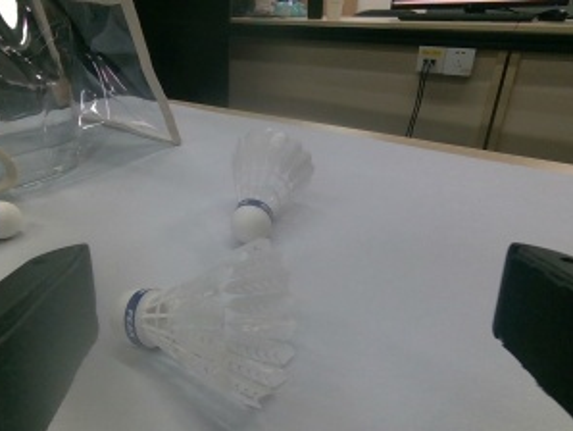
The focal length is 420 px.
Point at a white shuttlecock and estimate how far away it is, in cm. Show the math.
Position in the image: (220, 322)
Opposite edges: (192, 279), (242, 402)
Size in pixels = √((242 − 192)² + (402 − 279)²) = 133 px
Physical size ≈ 5.2 cm
Depth = focal length × physical size ÷ size in pixels = 420 × 5.2 ÷ 133 = 16.4 cm
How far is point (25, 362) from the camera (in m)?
0.064
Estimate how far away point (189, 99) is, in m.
1.341
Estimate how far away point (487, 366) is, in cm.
18.1
